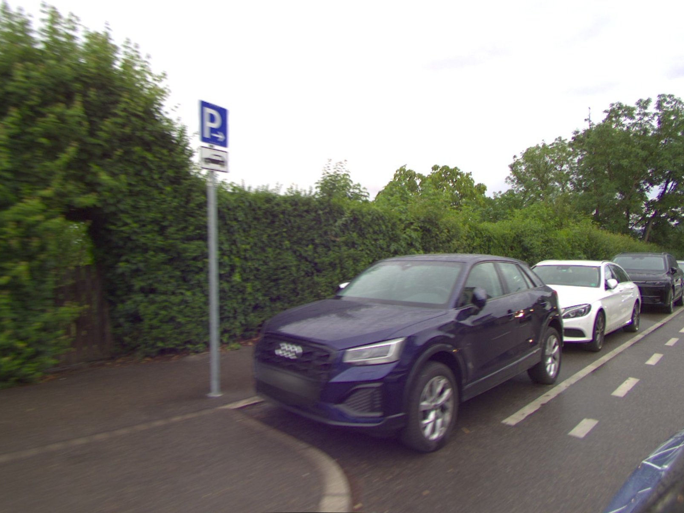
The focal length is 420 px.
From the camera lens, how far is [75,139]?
4656 millimetres

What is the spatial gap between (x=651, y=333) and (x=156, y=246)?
9.18m

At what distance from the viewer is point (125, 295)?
5.54m

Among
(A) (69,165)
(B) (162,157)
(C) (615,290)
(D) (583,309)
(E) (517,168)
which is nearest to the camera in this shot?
(A) (69,165)

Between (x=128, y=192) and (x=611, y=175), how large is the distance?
34.8 m

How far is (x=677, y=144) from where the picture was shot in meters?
30.8

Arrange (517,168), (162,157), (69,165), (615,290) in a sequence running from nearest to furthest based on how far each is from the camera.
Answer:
(69,165) → (162,157) → (615,290) → (517,168)

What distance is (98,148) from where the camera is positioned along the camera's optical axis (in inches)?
189

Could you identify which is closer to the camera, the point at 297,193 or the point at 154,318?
the point at 154,318

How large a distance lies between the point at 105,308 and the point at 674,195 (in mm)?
40058

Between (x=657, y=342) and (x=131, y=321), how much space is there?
869 cm

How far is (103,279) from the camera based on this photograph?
228 inches

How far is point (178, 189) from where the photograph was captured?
5.65 metres

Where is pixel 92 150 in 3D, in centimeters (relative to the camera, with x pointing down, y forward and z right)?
(-118, 473, -289)

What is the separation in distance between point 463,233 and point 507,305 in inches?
280

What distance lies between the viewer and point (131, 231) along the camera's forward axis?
205 inches

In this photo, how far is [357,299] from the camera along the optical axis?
14.3 ft

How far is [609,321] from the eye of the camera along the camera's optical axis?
7.27m

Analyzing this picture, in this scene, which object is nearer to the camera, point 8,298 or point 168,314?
point 8,298

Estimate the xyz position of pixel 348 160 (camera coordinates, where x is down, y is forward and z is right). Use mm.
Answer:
(-1700, 7852, 101)

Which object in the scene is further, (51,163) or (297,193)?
(297,193)

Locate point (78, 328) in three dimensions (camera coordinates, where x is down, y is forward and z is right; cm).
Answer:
(94, 556, -359)

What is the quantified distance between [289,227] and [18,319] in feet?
13.3
